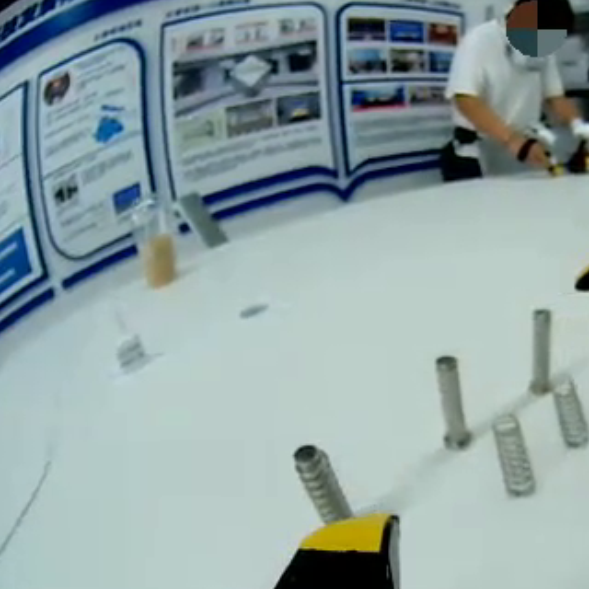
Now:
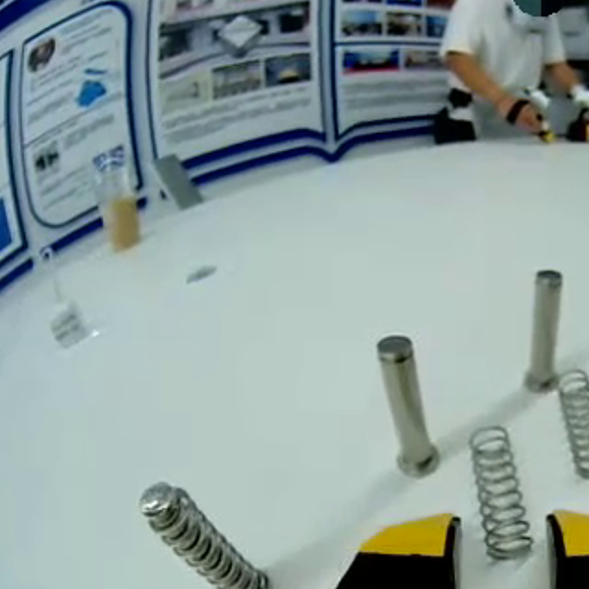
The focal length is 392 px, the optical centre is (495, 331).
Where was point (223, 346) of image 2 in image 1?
[293, 370]
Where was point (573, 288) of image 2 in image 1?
[567, 317]
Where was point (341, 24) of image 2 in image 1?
[347, 63]
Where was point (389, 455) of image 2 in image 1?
[436, 437]
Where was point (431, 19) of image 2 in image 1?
[433, 55]
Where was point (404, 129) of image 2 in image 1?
[411, 164]
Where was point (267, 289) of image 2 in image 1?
[320, 325]
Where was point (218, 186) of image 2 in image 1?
[238, 222]
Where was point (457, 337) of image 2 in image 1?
[479, 358]
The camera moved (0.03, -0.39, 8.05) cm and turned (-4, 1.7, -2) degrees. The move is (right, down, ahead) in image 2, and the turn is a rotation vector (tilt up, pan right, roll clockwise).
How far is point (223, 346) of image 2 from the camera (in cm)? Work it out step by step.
Same point in image 1: (293, 370)
Lens distortion: too large to triangulate
Depth ≈ 21.6 cm
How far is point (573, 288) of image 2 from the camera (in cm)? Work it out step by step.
Same point in image 1: (567, 317)
Lens distortion: small
Corrected for the turn = (567, 317) rotated by (4, -1.7, 2) degrees = (556, 292)
Shift in x = 556 - 573 = -17 px
Pixels from centre = 556 - 495 = 61 px
Depth = (focal length · move right - pixels from centre · move ahead) / shift = (392 · 0.03 - 61 · 8.05) / (-17) = (11.76 - 491.05) / (-17) = -479.29 / (-17) = 28.2 cm
